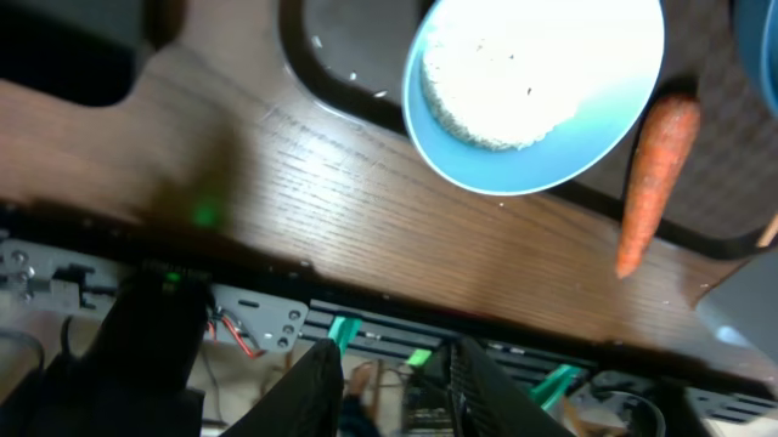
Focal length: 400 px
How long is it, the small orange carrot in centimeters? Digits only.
12.1
